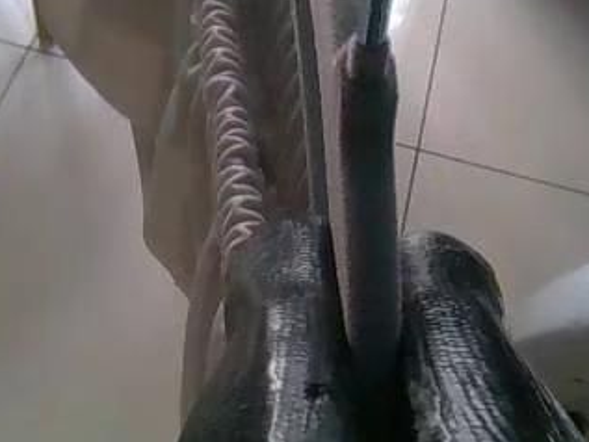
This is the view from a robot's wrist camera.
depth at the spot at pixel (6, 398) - 870 mm
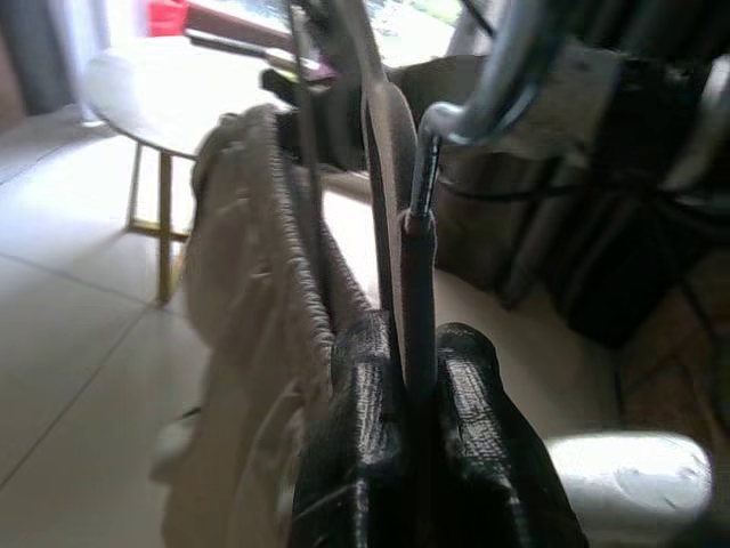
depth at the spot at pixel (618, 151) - 228 mm
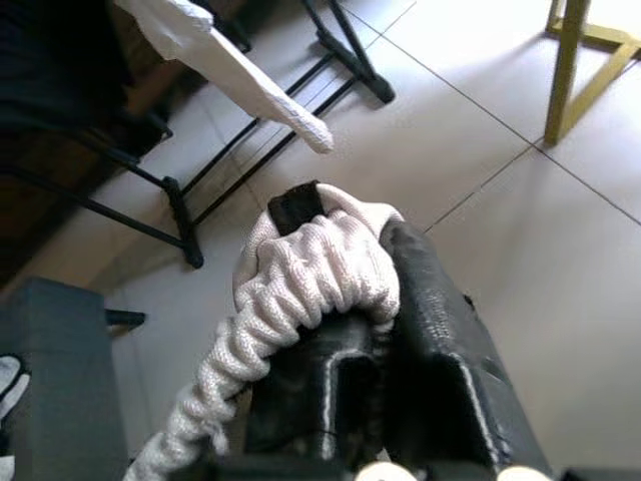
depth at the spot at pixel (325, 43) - 1195 mm
